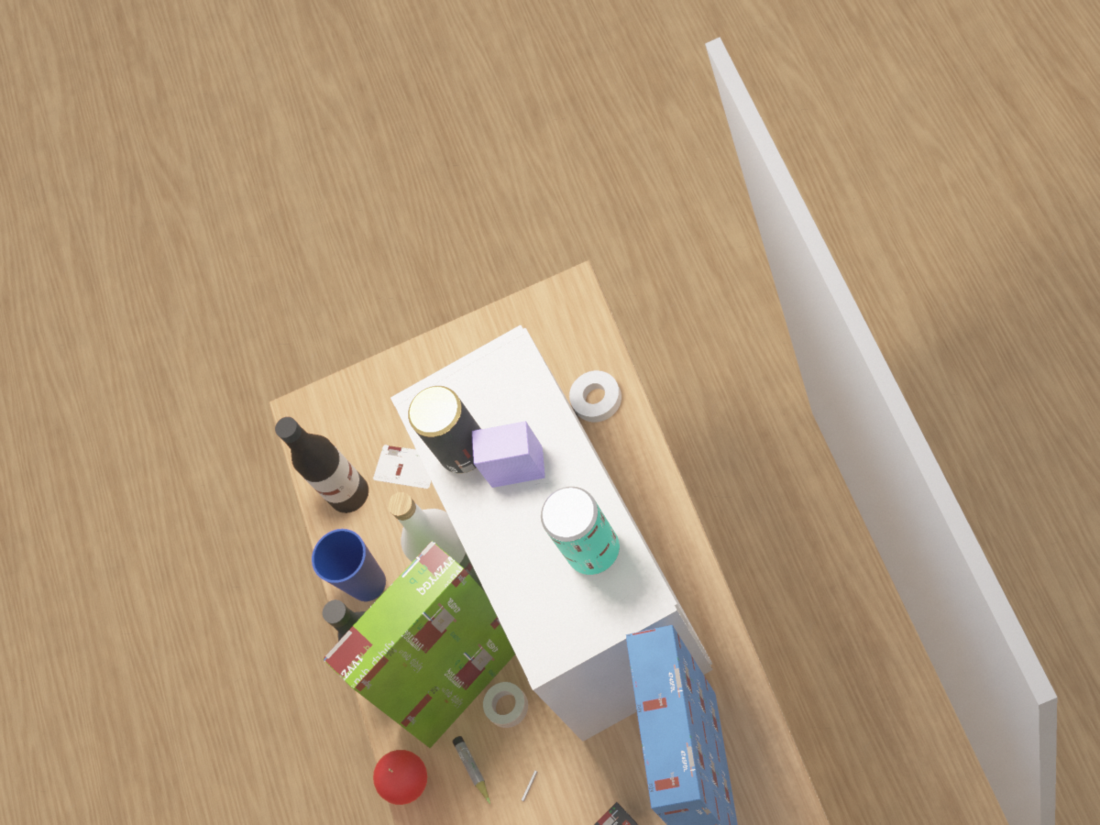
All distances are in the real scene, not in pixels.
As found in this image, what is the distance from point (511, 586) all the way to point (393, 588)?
0.138 metres

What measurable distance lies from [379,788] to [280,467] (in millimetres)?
1334

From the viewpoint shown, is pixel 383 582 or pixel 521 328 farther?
pixel 383 582

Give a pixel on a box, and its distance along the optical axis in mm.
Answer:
[508, 454], 2045 mm

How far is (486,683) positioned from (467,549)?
258 millimetres

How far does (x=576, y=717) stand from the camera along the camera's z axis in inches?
83.88

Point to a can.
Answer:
(580, 530)

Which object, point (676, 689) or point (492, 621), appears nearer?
point (676, 689)

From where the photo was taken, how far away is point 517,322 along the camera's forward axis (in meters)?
2.493

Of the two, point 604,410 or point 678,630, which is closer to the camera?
point 678,630

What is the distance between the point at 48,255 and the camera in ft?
12.517

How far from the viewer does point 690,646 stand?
210.7 cm

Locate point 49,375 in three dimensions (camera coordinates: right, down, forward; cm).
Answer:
(-106.0, -7.9, 367.9)

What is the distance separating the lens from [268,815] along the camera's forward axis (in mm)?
3143

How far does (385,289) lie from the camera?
3552mm

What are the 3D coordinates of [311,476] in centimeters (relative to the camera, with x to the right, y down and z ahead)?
(-31.8, 8.5, 231.4)

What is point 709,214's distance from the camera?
343.1 cm

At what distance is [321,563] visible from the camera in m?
2.307

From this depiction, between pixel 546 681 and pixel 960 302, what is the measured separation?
1525 millimetres
